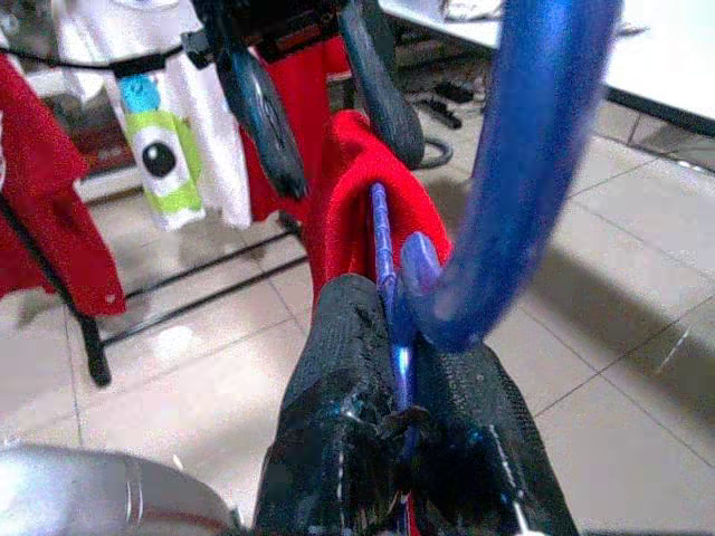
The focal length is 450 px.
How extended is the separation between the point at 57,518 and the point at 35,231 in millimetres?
807

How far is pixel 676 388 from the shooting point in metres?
0.975

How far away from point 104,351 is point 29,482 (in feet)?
3.003

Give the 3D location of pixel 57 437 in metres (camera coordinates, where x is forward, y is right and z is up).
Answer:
(0.965, -0.654, -0.380)

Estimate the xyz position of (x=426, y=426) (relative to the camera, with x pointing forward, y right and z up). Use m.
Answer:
(0.061, 0.009, -0.023)

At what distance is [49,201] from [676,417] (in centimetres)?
136.9

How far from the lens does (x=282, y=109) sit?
0.541 ft

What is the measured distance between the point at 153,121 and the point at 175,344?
550 mm

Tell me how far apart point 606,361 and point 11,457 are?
1.093 meters

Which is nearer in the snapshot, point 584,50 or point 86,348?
point 584,50

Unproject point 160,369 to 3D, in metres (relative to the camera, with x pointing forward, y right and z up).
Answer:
(1.091, -0.485, -0.261)

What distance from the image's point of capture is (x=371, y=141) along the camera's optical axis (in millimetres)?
164

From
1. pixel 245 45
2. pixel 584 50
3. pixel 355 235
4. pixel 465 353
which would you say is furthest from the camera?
pixel 245 45

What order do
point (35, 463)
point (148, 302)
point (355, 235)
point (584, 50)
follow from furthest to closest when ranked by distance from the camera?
point (148, 302), point (35, 463), point (355, 235), point (584, 50)

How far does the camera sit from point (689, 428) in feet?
3.003

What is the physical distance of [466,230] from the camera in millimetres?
53

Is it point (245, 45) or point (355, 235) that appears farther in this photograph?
point (245, 45)

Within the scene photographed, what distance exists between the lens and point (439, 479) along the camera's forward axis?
60mm

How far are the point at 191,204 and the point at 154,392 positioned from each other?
0.473 metres

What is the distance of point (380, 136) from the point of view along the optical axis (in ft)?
0.564

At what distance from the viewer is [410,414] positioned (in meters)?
0.061

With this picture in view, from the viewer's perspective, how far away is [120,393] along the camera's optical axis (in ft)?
3.419
